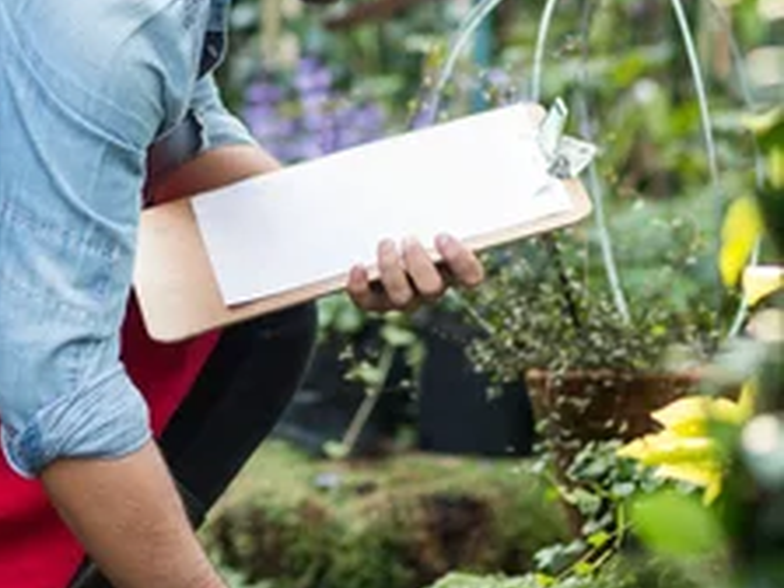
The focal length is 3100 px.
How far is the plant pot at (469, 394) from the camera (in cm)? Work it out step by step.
Edge pixels: (458, 312), (458, 456)
Physical size ≈ 18.9 cm
Apparent size = 456 - 312 = 144 px
Depth = focal length · physical size / apparent size = 3100 · 18.9 / 144 = 406.9 cm
